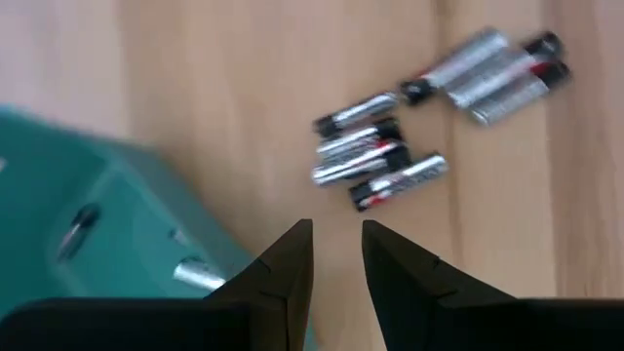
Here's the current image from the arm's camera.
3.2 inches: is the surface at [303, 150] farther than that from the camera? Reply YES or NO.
YES
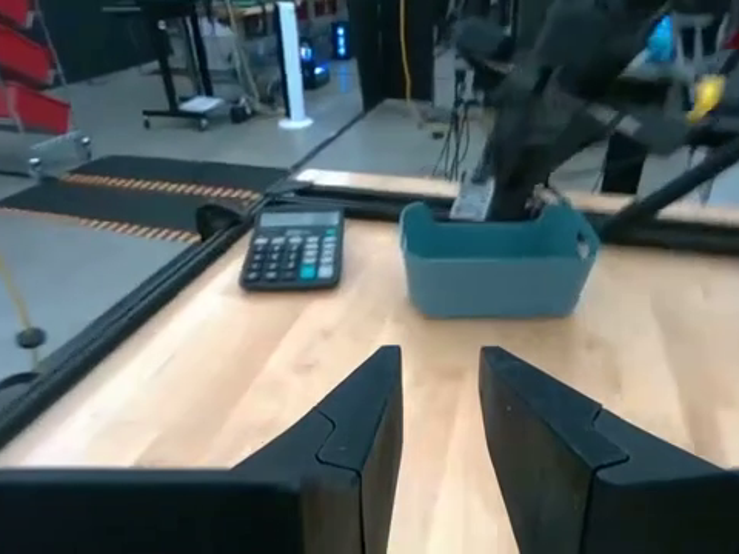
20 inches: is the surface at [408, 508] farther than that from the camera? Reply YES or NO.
NO
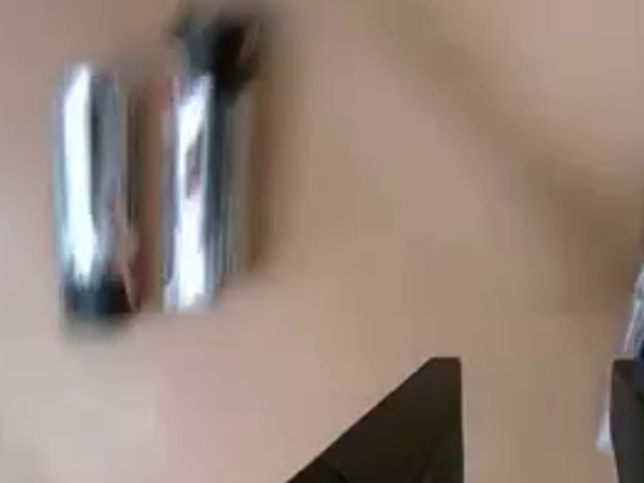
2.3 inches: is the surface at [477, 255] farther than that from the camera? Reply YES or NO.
YES
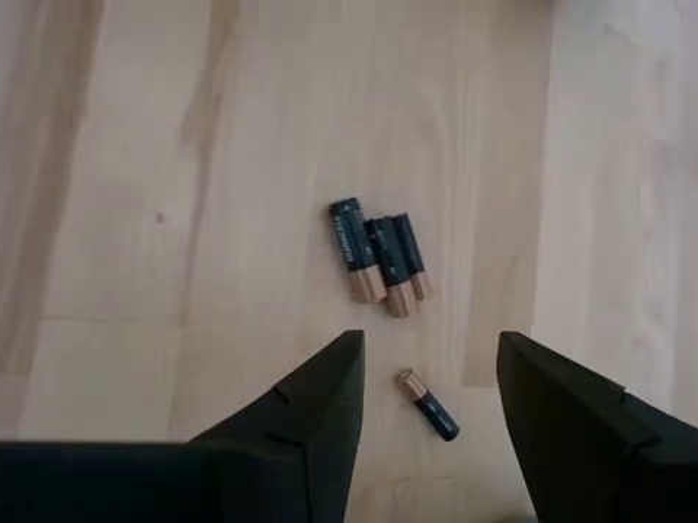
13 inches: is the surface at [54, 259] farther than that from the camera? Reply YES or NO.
NO
